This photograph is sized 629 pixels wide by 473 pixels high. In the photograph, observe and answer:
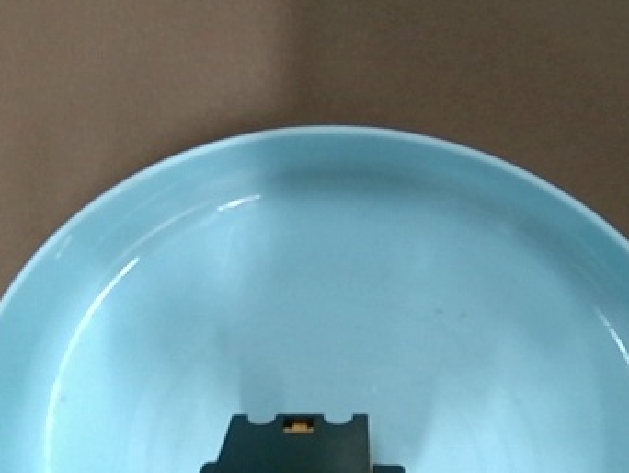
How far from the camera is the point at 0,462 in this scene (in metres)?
0.18

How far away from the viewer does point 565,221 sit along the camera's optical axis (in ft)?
0.50

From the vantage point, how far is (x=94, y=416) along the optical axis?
179mm

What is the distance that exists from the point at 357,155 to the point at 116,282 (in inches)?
2.55

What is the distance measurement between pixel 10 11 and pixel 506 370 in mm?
145

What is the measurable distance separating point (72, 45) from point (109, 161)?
1.11 inches

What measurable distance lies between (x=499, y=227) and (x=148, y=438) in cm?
10.1

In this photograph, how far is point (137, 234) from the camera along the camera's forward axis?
0.544ft

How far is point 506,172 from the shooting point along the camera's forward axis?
0.15 m

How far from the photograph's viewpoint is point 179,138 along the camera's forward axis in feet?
0.57

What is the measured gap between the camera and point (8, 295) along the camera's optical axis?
16.2 centimetres

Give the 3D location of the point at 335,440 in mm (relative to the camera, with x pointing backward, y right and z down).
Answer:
(-141, 4, 41)

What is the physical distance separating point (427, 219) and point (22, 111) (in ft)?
0.33

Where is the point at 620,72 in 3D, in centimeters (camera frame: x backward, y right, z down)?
(-15.9, 6.9, -3.7)

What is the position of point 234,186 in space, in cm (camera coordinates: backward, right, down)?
(-16.1, -1.8, -1.1)

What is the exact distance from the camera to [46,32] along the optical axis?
0.566ft

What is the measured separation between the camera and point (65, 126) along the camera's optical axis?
0.18 meters

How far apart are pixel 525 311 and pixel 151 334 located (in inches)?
3.51
